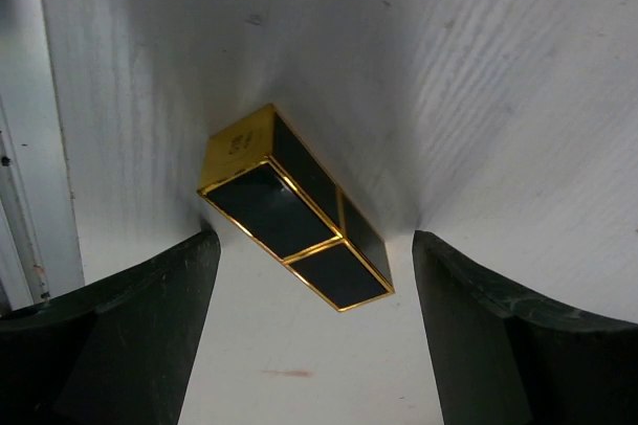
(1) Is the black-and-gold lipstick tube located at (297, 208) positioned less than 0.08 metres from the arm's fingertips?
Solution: yes
